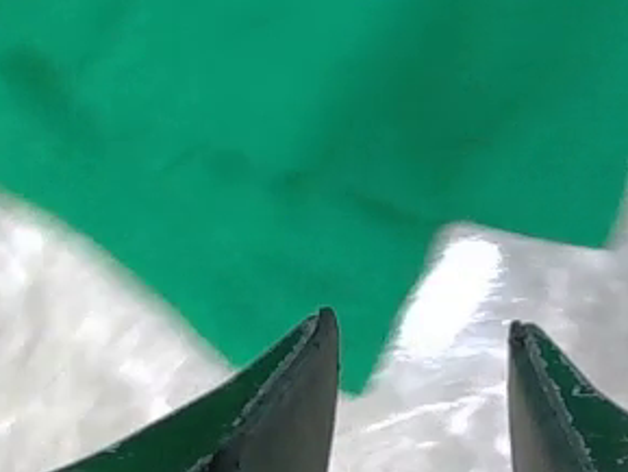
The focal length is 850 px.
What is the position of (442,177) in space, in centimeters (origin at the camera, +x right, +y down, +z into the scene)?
(3.5, -1.6, 22.7)

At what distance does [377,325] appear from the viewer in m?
0.24

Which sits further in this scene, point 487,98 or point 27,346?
point 27,346

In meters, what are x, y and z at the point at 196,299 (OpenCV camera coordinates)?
(-0.032, 0.018, 0.246)

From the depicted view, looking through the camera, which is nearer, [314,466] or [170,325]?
[314,466]

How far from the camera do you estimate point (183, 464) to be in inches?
3.41

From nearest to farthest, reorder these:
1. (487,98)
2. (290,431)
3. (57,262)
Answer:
(290,431) < (487,98) < (57,262)

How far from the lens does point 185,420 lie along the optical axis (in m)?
0.10

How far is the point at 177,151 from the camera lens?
0.764ft

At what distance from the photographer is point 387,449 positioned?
0.839ft

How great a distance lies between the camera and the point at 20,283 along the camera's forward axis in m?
0.25

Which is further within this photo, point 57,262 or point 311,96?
point 57,262

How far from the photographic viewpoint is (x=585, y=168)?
8.78 inches

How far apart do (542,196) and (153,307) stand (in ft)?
0.37

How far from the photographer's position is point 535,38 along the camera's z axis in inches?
8.41

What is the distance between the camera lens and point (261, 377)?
0.11 metres

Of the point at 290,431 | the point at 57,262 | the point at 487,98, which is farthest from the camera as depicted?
the point at 57,262

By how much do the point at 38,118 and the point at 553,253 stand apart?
0.464 feet

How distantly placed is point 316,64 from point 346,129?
1.8 centimetres

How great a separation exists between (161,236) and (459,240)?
8.1 cm

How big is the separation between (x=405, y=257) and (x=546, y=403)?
0.14 meters

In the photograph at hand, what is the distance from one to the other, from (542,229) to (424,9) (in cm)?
6.7

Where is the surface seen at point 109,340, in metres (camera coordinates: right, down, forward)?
(-0.057, 0.030, 0.253)
